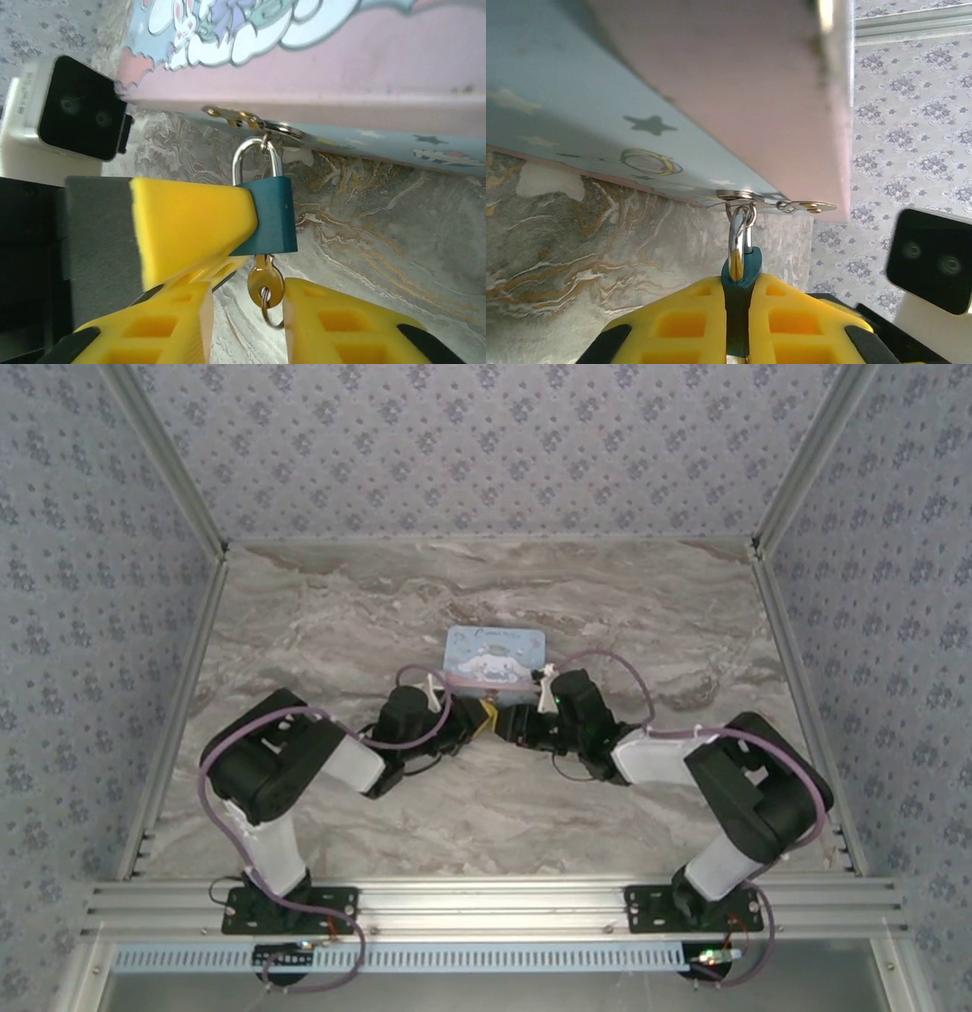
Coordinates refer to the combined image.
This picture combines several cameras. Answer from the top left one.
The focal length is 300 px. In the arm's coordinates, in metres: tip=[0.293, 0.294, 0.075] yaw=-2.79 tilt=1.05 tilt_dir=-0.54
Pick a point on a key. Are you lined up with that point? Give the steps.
Key: pixel (266, 287)
Where the gripper would land if lowered vertically: (342, 286)
Error right in the picture ≈ 0.006 m (as if seen from straight overhead; perspective puts the point's pixel left of the landing spot)
Error up in the picture ≈ 0.002 m
Picture right, in the arm's axes = (cos(yaw), sin(yaw)) = (cos(-2.79), sin(-2.79)) = (-0.939, -0.344)
Picture up, in the arm's axes = (-sin(yaw), cos(yaw)) = (0.344, -0.939)
Move = error right × picture right + error up × picture up = 0.006 × (-0.939, -0.344) + 0.002 × (0.344, -0.939) = (-0.005, -0.004) m
Goal = tip + move = (0.293, 0.294) + (-0.005, -0.004) = (0.288, 0.290) m
Distance to move = √((-0.005)² + (-0.004)²) = 0.006 m
Lined up (within 0.02 m)? 0.006 < 0.02, so yes
